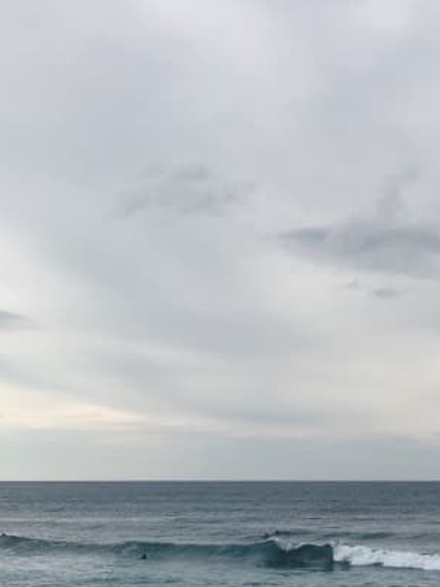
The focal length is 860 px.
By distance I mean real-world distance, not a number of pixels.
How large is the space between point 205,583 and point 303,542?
23084 mm

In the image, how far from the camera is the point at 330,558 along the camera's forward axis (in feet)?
150

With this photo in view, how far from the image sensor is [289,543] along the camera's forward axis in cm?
5625

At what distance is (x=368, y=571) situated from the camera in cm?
4049

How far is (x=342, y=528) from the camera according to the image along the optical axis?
227 feet

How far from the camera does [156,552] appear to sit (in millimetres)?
49349

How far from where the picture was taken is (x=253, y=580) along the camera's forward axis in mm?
36972

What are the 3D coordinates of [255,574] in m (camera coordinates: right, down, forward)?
(1.66, 13.27, 39.15)

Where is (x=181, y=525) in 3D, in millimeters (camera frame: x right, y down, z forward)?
(-3325, 20427, 73125)

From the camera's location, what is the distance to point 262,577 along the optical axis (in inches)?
1494

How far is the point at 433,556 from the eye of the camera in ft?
146

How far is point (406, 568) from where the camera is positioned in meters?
41.7

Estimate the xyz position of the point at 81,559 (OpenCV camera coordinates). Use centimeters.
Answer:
(-754, 1464, 4559)
